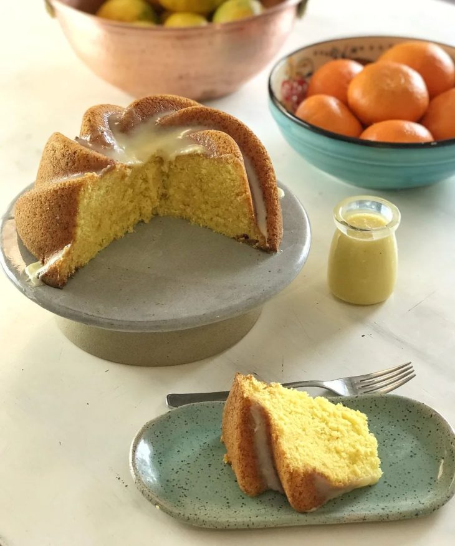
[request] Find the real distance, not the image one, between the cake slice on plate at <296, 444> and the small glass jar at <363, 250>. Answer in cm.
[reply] I'd say 20.3 cm.
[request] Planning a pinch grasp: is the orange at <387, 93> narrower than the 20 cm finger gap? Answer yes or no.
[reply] Yes.
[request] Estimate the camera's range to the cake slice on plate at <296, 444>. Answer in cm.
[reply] Maybe 67.4 cm.
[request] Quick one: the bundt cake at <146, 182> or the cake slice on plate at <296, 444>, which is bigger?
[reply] The bundt cake comes out bigger.
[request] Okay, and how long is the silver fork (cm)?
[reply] It measures roughly 18.0 cm.
